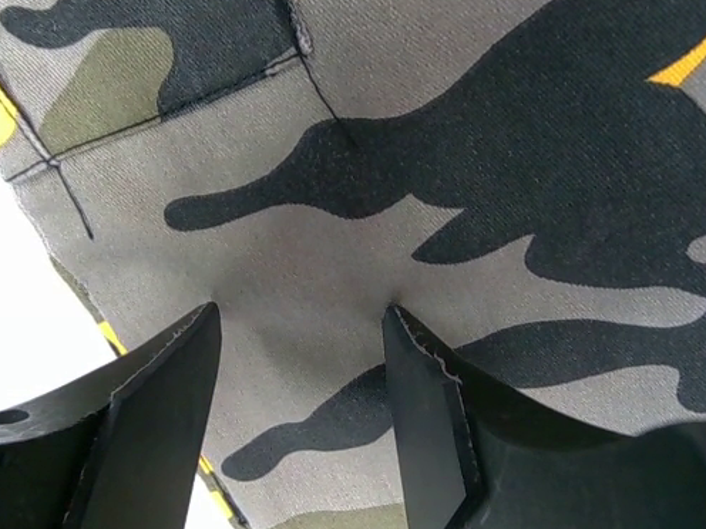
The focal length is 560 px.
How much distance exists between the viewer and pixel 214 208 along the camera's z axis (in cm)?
13.3

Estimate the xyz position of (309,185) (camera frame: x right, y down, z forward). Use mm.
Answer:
(-10, -18, 126)

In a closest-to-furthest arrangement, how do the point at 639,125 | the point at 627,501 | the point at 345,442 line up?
the point at 627,501, the point at 639,125, the point at 345,442

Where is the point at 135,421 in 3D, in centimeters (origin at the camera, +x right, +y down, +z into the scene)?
(-3.3, 2.4, 8.3)

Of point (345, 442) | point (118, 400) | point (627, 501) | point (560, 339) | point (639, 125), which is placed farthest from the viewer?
point (345, 442)

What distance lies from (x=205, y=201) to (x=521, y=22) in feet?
0.258

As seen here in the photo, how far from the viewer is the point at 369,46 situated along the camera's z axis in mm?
107

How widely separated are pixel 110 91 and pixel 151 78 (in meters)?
0.011

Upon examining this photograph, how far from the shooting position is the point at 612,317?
12.8cm

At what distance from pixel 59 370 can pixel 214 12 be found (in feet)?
0.452

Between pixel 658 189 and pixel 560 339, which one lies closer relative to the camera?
pixel 658 189

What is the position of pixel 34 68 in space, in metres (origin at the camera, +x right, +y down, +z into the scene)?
(-0.073, -0.045, 0.123)

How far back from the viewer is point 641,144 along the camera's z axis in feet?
0.352

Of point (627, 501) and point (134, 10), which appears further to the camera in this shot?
point (134, 10)

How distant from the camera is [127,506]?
0.080 metres

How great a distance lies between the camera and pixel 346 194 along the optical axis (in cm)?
12.5

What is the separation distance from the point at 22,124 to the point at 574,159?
126mm

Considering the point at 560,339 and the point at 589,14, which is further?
the point at 560,339

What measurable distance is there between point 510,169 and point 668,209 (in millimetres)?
32

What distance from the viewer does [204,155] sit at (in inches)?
5.00

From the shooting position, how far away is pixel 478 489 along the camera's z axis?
65mm

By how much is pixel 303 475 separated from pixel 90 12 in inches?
5.83

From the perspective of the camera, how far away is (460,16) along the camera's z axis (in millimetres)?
102
